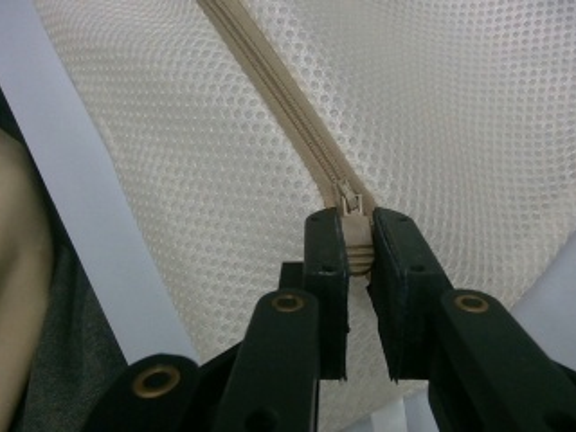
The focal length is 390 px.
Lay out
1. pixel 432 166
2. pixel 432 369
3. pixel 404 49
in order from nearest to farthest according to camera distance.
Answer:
1. pixel 432 369
2. pixel 432 166
3. pixel 404 49

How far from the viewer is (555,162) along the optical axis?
12.3 cm

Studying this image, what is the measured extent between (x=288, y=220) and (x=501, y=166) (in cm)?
7.4

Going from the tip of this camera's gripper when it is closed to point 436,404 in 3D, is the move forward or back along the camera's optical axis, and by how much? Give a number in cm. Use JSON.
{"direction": "back", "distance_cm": 4.2}

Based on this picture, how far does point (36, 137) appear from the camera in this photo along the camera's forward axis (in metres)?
0.176

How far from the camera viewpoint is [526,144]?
0.412ft

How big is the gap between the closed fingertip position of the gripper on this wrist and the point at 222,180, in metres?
0.040

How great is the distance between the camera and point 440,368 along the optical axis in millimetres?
68

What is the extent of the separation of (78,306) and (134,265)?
0.104 m

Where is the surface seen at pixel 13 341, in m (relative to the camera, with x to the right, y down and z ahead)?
(-0.136, 0.062, 0.206)

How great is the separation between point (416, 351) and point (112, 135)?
0.123 meters

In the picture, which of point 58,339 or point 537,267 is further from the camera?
point 58,339

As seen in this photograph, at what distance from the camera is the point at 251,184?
0.107m

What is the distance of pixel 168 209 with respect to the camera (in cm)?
12.2

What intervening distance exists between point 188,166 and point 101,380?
12.3cm

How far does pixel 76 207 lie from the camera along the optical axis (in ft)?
0.529

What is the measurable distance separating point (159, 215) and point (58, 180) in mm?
70

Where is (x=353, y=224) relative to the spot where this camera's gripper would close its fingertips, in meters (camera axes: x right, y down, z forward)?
(-0.003, -0.004, -0.018)

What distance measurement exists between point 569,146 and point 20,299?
26.1 centimetres

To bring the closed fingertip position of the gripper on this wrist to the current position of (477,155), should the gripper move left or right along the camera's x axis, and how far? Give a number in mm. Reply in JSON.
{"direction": "right", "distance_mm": 43}

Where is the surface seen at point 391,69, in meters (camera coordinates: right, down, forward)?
(0.036, -0.050, 0.131)

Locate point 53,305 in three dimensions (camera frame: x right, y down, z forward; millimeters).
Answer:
(-126, 48, 222)

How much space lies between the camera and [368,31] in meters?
0.140

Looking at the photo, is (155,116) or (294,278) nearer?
(294,278)

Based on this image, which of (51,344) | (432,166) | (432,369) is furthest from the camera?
(51,344)

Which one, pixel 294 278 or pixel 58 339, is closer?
pixel 294 278

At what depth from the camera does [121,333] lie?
14.2 centimetres
